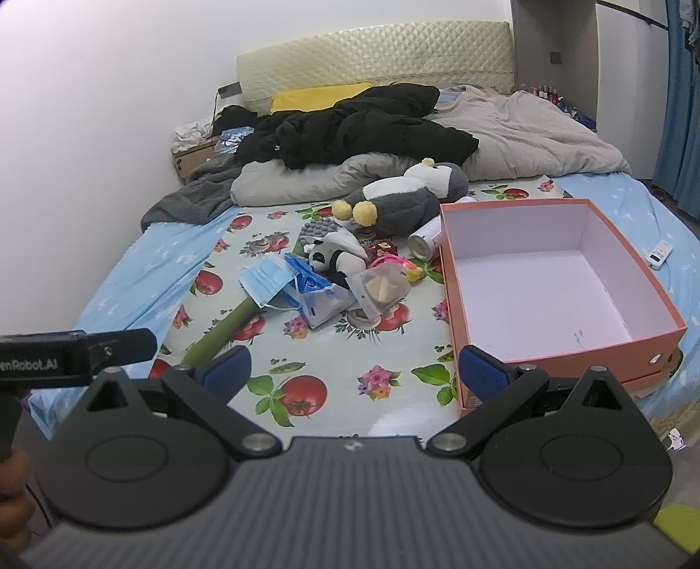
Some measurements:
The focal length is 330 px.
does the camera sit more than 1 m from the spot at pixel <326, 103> yes
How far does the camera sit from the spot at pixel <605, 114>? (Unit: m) 1.368 m
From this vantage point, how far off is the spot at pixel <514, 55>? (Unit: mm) 1589 mm
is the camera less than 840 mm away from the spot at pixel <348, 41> no
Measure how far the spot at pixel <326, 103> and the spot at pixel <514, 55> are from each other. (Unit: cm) 129.9 cm
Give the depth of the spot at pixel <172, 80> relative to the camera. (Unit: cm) 160.5 cm
